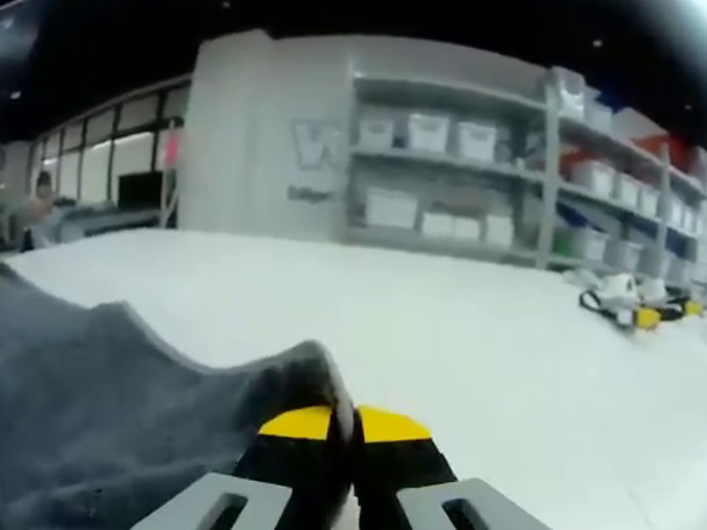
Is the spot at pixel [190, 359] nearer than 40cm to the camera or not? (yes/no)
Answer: Yes
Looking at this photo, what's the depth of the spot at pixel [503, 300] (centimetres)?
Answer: It's roughly 48.4cm from the lens.
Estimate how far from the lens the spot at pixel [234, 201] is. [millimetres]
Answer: Maybe 2600mm.
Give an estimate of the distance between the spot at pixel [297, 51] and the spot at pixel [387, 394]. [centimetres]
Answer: Close to 305.7cm.
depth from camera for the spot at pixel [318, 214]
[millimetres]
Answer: Approximately 2605mm.
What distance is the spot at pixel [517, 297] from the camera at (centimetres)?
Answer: That's 51.1cm.
